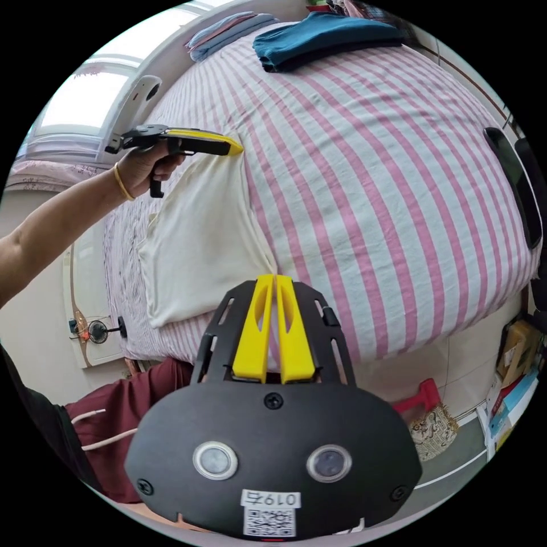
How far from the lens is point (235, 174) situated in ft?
0.682

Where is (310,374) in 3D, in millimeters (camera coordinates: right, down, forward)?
(14, 40, 58)

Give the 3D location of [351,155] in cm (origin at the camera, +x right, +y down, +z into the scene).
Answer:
(8.5, -13.6, 13.5)

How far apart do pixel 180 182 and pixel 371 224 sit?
1.200ft

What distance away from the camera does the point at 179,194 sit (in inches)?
11.38

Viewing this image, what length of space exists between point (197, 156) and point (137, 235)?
18.51 inches

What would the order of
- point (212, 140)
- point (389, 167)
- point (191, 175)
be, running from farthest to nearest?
point (191, 175), point (212, 140), point (389, 167)

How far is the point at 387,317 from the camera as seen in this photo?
13.5 centimetres

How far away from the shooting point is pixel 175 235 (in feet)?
1.015

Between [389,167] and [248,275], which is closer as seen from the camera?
[389,167]

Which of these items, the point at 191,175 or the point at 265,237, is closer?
the point at 265,237

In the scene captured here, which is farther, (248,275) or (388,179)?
(248,275)

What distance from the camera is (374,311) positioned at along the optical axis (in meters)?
0.142

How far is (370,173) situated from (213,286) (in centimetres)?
26.5

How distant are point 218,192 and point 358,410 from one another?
0.290 m

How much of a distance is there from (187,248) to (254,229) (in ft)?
0.543

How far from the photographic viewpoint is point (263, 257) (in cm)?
20.2

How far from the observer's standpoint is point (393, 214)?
0.408 ft

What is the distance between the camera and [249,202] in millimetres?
214

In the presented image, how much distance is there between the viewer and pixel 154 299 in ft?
1.284

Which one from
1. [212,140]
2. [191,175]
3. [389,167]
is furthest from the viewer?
[191,175]

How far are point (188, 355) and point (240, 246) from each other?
304mm

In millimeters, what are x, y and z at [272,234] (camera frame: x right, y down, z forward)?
(-4, -55, 198)
